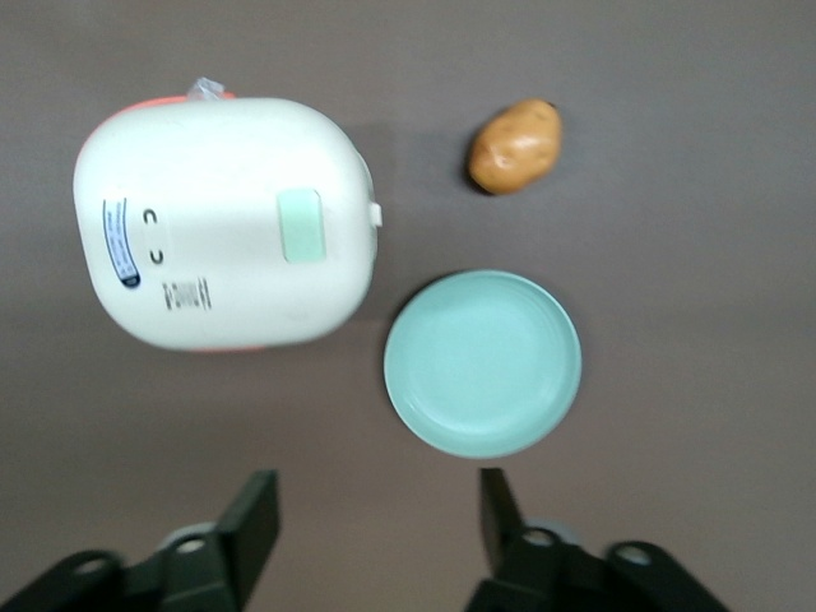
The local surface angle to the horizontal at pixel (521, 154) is 8 deg.
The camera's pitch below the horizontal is 79 deg.
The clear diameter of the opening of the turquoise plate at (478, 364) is 19 cm.
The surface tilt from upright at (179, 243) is 88 deg.
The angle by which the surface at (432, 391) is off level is 4 deg.
